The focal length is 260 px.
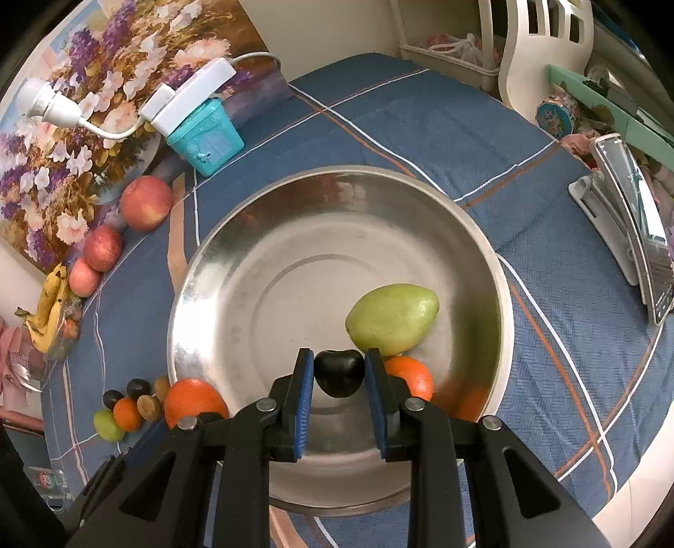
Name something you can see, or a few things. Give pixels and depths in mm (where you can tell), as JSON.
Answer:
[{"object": "stand", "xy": [609, 228]}, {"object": "orange", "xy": [411, 375]}, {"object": "dark plum", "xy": [339, 372], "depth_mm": 114}, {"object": "green mango", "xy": [392, 318], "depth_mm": 126}, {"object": "bowl", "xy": [253, 261], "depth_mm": 204}]

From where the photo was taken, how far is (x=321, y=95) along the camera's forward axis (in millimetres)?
286

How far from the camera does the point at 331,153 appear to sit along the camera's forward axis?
228 millimetres

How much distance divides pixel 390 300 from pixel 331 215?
3.72 inches

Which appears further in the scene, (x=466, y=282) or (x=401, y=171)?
(x=401, y=171)

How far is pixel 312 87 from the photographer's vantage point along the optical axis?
1.004ft

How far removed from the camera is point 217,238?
189 millimetres

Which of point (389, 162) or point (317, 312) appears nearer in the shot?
point (317, 312)

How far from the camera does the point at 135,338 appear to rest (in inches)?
8.69

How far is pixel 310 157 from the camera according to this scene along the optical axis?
0.233 metres

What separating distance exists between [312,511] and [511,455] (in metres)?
0.106

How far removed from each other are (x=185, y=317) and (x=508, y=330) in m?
0.215

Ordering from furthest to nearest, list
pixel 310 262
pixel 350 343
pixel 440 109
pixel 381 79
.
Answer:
pixel 381 79 → pixel 440 109 → pixel 310 262 → pixel 350 343

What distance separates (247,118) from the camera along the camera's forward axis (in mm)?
304

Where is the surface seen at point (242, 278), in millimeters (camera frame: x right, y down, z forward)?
(-77, -9, 202)

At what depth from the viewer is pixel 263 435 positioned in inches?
2.56

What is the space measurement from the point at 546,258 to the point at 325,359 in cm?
16.7

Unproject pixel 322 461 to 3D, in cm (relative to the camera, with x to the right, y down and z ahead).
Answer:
(-0.9, 10.6, 13.5)
